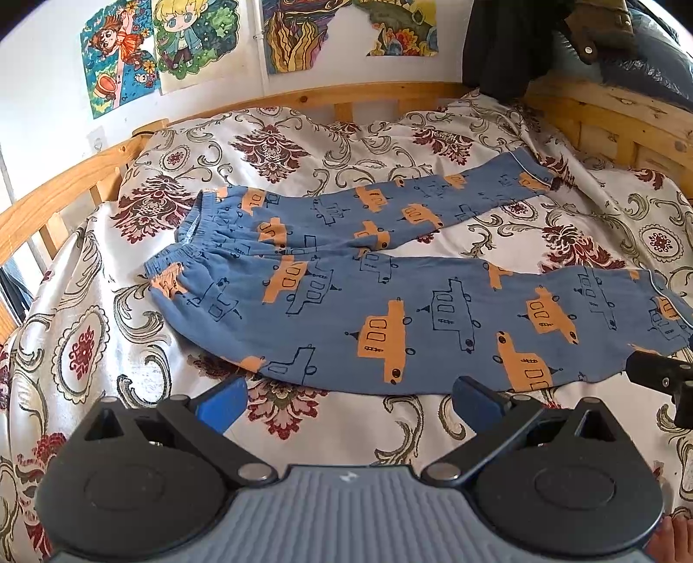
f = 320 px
Tell which is farther away: the blue pants near (390,295) or the spot at pixel (449,164). If it isn't there, say can't see it.
Answer:
the spot at pixel (449,164)
How far does the spot at pixel (157,399) lie from the point of view of this shot? In centimetres, please.
Answer:
21.1 centimetres
Give the pixel coordinates of the bed. If it isn't there, say can't see it.
Answer:
(302,143)
what is distance of the spot at pixel (527,158) to the camera
In centimetres, please.
Answer:
56.5 centimetres
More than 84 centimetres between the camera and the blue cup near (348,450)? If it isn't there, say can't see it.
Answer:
can't see it
